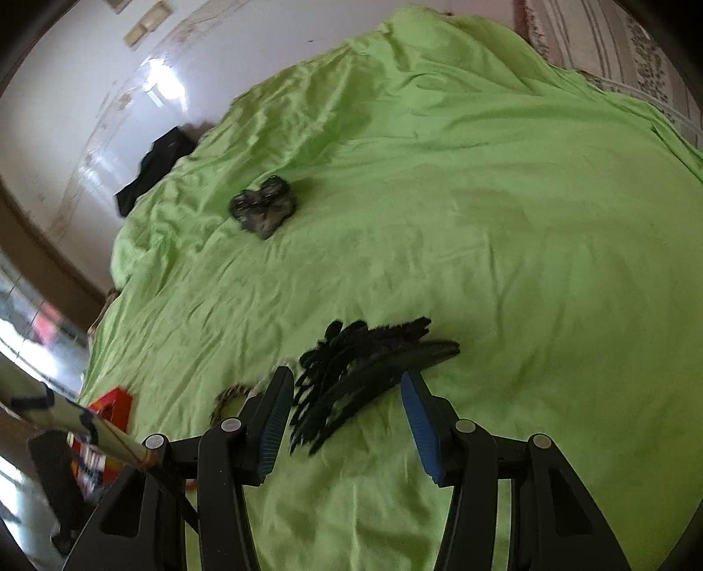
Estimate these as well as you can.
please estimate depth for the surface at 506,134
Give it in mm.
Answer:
202 mm.
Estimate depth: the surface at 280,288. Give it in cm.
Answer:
25.6 cm from the camera.
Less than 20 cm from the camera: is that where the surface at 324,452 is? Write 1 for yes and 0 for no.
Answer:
1
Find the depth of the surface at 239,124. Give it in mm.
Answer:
Close to 371 mm.
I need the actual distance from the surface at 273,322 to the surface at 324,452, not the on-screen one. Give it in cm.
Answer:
My estimate is 12.8 cm.
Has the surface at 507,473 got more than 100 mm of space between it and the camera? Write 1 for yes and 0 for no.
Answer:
0
